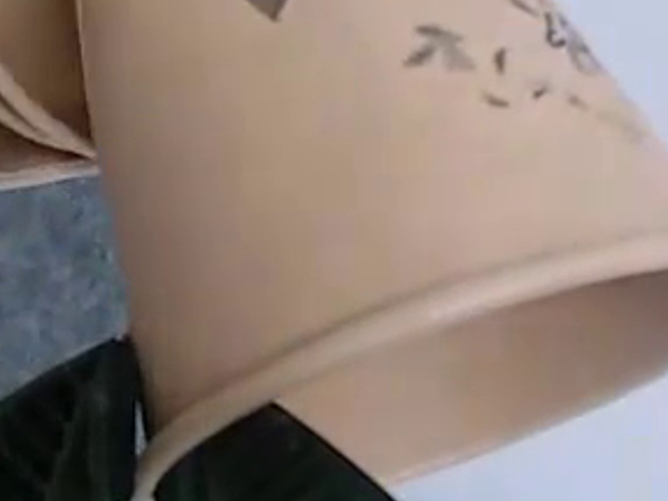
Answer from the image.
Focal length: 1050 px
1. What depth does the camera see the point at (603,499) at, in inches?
Maybe 18.8 in.
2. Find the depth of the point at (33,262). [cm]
Approximately 38.0 cm.
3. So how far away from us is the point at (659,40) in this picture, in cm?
Its depth is about 38.1 cm.
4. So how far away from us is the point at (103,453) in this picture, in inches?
The point at (103,453) sits about 4.6 in away.
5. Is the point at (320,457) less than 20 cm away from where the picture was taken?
yes
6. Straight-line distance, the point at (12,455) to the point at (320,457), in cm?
Straight line: 3.2 cm.
